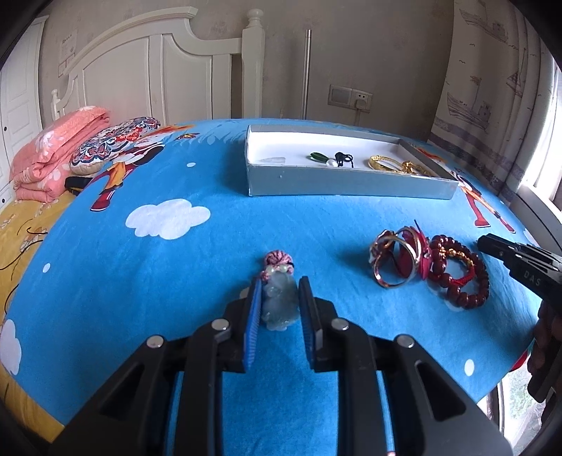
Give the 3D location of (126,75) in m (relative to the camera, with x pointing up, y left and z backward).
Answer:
(0.751, 0.740, -0.635)

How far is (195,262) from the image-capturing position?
0.147 metres

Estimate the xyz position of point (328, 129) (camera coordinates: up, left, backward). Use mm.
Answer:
(174, -83, -338)

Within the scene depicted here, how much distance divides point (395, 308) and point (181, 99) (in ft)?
3.303

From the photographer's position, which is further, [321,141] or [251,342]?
[321,141]

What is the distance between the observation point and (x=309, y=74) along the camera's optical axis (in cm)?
67.8

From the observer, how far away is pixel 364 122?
77.3 cm

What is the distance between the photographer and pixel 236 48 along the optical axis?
0.586m

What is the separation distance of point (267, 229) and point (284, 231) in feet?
0.045

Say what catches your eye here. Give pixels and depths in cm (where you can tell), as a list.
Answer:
- gold bangle (383, 163)
- green stone pendant (318, 158): 28.2 cm
- dark red bead bracelet (460, 277)
- blue cartoon-print bed sheet (211, 267): 14.5 cm

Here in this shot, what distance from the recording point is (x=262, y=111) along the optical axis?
2.626 ft

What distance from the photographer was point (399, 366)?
5.4 cm

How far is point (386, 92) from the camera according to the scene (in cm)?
67.0

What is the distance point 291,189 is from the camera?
0.212 metres

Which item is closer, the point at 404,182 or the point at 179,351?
the point at 179,351

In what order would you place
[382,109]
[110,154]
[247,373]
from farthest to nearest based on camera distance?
[382,109] → [110,154] → [247,373]

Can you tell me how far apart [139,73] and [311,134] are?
3.133 feet

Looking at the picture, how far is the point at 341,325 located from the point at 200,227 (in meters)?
0.141
